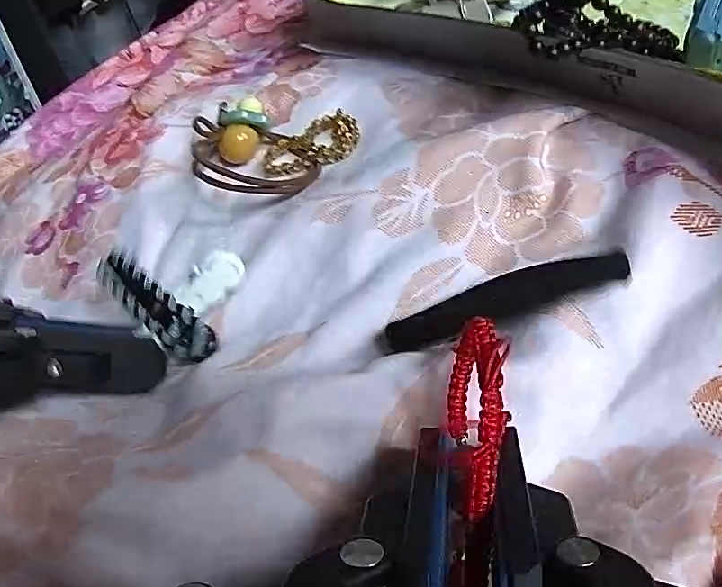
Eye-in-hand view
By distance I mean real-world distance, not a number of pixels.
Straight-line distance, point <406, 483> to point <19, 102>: 88.7 cm.
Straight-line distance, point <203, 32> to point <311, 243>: 25.5 cm.
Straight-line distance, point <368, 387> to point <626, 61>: 13.9 cm.
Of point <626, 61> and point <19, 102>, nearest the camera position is point <626, 61>.
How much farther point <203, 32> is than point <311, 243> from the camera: 16.5 cm.
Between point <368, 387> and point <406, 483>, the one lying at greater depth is point <368, 387>.
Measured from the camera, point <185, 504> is 11.1 cm away.
